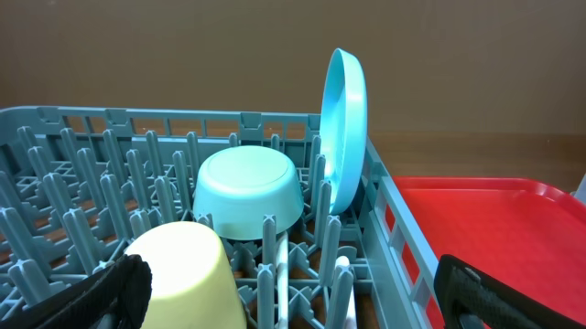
Seen from the camera, point (461,291) lies at a depth of 8.0cm.
Point (252,22) appears at a camera distance of 51.9cm.
From the lens, point (223,307) is about 17.3cm away.
